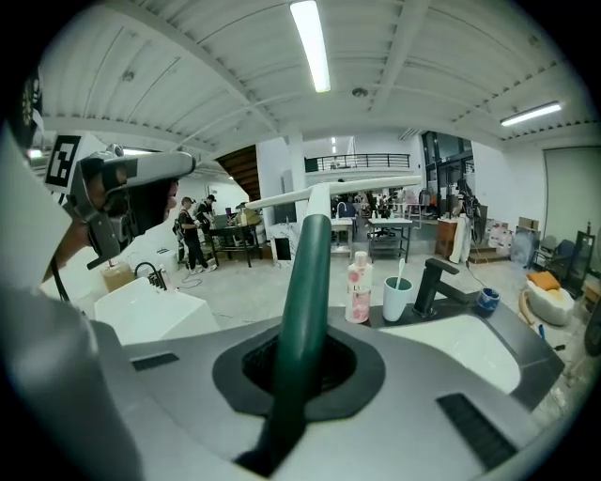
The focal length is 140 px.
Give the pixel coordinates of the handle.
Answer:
(310, 263)

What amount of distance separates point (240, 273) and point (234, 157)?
3.14m

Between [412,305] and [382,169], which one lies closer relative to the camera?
[412,305]

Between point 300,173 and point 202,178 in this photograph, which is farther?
point 202,178

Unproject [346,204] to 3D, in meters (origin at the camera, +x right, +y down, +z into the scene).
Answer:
(0.944, -0.833, 2.869)

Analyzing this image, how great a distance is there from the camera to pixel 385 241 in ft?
8.78

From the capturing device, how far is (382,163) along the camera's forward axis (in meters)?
6.42

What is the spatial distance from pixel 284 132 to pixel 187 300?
3.10 meters

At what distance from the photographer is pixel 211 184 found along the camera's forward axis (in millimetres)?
4575

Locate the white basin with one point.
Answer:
[460, 347]

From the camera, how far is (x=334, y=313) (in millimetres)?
442

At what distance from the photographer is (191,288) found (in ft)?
6.95

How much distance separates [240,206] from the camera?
13.221ft

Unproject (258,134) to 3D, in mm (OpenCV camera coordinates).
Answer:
(-924, -2309, 2507)

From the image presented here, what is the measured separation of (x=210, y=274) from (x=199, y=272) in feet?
1.33

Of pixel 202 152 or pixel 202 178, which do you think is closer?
pixel 202 152

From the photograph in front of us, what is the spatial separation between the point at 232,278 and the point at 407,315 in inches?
105.49

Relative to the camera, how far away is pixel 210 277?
8.269 feet

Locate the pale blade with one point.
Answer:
(352, 186)

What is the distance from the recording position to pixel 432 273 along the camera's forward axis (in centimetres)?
32.5
